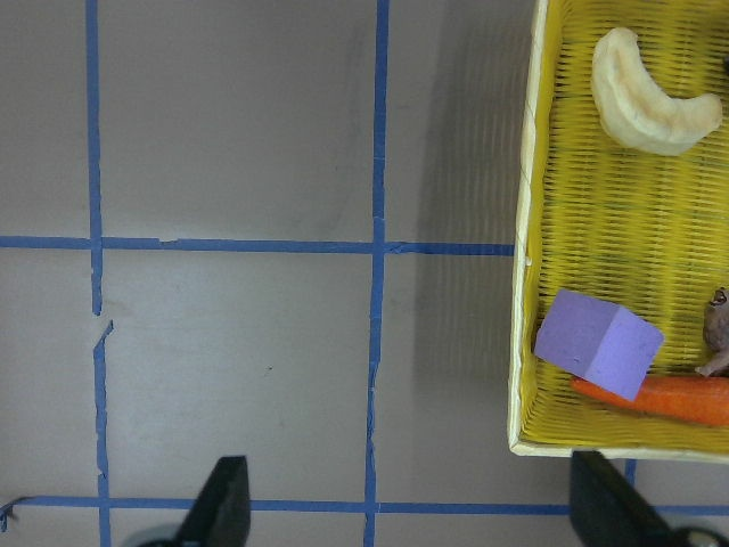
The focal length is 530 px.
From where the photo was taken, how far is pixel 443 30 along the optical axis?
438 mm

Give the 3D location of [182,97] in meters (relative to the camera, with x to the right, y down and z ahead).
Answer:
(-0.154, -0.149, 0.444)

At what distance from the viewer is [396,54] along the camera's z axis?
440 mm

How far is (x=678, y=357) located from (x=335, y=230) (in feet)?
1.05

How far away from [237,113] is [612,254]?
341 millimetres

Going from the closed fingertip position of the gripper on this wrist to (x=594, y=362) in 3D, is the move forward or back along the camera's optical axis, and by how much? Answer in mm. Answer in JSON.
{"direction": "forward", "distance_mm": 219}

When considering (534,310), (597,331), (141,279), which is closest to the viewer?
(597,331)

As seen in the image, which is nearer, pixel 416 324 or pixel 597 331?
pixel 597 331

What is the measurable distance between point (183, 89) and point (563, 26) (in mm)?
317

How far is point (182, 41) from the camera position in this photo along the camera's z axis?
43.8cm

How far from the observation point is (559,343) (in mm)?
409

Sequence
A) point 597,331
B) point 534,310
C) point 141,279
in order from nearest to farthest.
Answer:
point 597,331, point 534,310, point 141,279

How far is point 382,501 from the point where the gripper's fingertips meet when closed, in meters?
0.36

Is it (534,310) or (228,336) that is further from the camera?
(228,336)

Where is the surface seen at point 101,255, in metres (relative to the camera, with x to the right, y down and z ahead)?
(-0.229, -0.017, 0.459)

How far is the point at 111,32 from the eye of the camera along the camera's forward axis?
0.44 m

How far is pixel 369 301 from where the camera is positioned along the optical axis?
0.46 m

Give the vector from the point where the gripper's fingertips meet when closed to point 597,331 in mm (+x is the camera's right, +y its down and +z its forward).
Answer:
(157, -17, 225)

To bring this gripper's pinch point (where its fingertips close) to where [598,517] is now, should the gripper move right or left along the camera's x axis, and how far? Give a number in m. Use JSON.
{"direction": "right", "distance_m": 0.044}

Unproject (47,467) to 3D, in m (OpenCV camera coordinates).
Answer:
(-0.291, 0.176, 0.481)

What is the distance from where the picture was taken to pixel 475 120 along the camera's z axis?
447 mm

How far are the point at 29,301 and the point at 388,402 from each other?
0.33 meters

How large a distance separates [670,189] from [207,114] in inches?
15.64

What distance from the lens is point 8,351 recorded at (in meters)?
0.47

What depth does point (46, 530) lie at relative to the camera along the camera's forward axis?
489 mm

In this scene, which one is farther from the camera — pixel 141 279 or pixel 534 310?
pixel 141 279

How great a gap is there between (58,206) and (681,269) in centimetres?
54.0
